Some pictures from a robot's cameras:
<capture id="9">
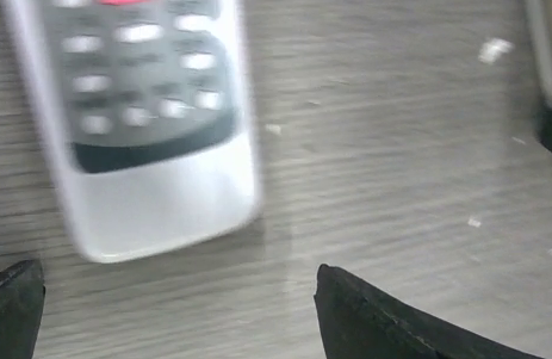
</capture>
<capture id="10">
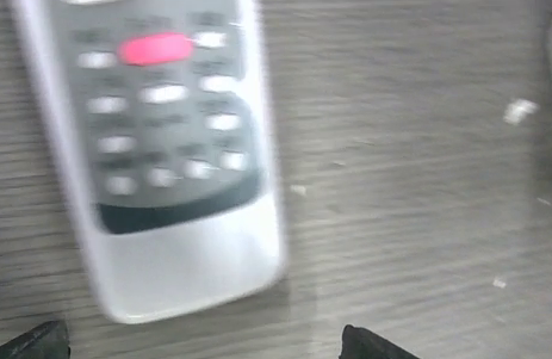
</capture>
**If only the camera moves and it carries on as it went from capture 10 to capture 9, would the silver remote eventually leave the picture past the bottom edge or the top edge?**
The top edge

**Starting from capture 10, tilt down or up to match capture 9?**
Down

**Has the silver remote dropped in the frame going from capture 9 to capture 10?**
Yes

